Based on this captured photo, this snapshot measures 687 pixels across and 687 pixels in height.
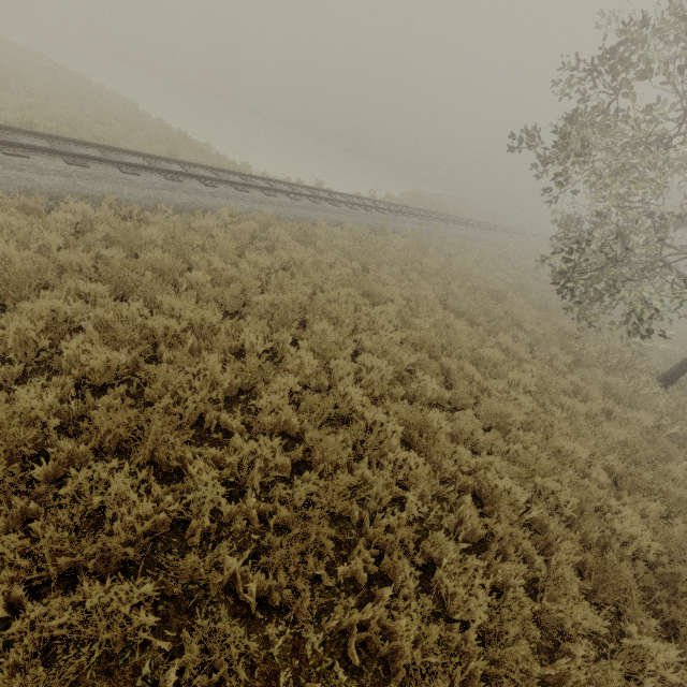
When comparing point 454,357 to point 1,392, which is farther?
point 454,357

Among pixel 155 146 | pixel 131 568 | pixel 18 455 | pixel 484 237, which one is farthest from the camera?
pixel 484 237

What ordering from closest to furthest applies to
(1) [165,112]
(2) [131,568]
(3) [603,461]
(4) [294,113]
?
1. (2) [131,568]
2. (3) [603,461]
3. (1) [165,112]
4. (4) [294,113]

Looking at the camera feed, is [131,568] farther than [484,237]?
No

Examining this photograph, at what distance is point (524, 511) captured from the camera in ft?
17.3

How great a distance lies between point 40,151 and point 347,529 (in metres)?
11.5

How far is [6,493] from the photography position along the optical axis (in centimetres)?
306

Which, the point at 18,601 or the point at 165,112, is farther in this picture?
the point at 165,112

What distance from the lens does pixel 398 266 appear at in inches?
479

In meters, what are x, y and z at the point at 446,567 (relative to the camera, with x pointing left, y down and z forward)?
(-1.18, 2.57, 3.95)

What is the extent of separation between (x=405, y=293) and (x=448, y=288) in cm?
282

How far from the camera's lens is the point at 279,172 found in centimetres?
2398

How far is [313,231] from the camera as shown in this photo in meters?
12.8

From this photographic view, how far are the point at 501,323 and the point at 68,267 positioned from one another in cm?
1058

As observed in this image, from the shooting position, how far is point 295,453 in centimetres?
441

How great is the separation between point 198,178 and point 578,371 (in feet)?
43.8

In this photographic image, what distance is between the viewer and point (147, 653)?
2.72m

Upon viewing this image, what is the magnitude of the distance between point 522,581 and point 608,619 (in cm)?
150

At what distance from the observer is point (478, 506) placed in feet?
16.6

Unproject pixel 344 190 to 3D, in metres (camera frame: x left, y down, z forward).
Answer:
(-0.04, -11.85, 26.61)

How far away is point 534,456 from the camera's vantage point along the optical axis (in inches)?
237

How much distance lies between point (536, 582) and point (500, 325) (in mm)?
7453
